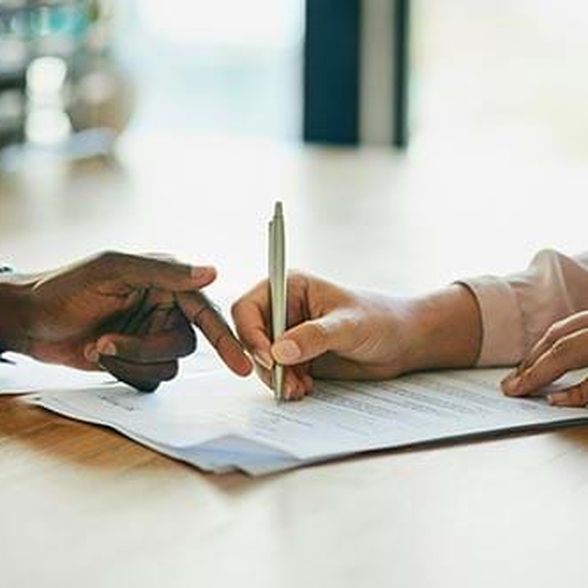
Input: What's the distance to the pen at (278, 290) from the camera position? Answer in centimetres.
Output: Looks like 175.9 centimetres.
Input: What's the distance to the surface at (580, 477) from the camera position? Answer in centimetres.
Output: Looks like 165.1 centimetres.
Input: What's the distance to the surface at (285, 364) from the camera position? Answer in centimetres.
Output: Looks like 177.6 centimetres.
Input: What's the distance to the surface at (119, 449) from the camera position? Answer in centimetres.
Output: Looks like 170.7 centimetres.
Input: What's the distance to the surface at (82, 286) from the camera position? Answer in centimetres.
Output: Looks like 181.3 centimetres.
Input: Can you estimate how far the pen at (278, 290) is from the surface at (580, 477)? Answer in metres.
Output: Around 0.246 metres, point to point.
